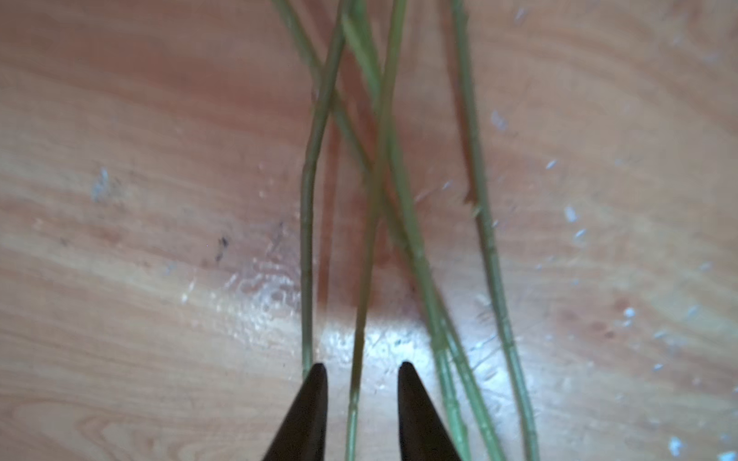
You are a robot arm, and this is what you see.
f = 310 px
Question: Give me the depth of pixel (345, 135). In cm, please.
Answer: 10 centimeters

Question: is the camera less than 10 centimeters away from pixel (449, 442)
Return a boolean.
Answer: True

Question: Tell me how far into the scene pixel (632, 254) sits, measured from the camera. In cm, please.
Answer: 11 centimeters

